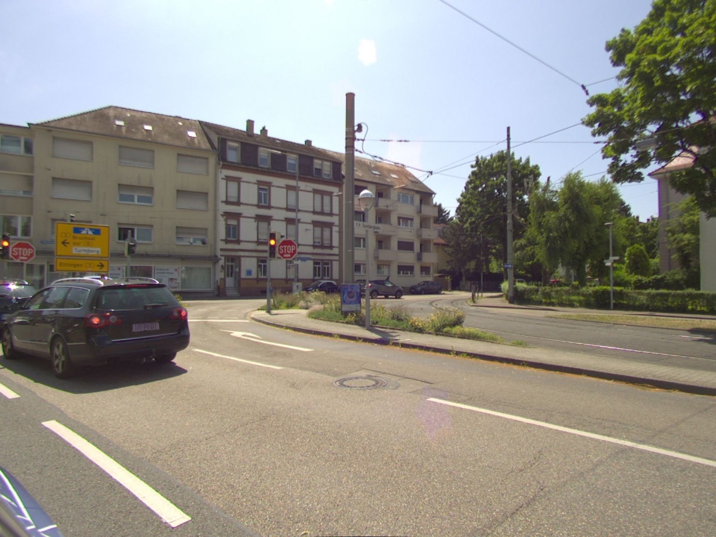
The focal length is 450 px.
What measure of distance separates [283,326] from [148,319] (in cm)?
676

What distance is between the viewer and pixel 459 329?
10.6 m

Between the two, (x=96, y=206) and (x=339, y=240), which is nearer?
(x=96, y=206)

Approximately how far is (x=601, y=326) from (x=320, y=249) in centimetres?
3178

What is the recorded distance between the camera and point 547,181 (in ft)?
99.3

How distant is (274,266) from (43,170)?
18906 millimetres

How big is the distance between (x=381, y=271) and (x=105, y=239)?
3532 centimetres

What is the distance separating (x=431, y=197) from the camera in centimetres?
5487

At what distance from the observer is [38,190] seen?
32667 mm

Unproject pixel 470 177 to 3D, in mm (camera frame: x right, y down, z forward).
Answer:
(11251, -8830, 44242)

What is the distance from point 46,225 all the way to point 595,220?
124ft

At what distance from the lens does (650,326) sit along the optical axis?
15274 mm

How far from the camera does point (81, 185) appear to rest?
1344 inches

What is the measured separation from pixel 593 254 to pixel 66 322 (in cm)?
3484

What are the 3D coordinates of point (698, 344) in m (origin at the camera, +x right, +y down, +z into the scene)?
(8.66, 1.88, 11.21)

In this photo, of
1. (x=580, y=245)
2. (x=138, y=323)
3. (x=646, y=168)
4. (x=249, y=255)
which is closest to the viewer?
(x=138, y=323)

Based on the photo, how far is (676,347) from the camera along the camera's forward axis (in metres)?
10.7

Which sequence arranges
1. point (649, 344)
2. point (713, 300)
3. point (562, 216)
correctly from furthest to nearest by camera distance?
point (562, 216) → point (713, 300) → point (649, 344)

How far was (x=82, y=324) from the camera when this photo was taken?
21.0 feet

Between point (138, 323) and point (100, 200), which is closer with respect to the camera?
point (138, 323)

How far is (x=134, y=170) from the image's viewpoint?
1406 inches

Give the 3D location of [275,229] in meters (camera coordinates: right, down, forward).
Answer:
(-7.75, -3.57, 42.04)

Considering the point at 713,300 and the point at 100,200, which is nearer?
the point at 713,300
